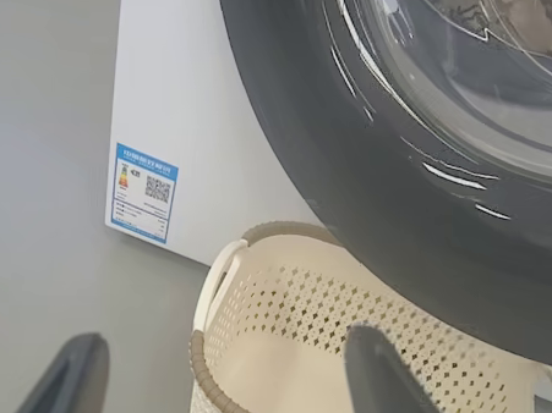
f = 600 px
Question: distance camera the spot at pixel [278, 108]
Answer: 44.9 centimeters.

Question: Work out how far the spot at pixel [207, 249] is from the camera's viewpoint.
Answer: 60.7 centimeters.

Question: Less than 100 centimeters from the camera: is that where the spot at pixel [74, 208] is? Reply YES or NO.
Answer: YES.

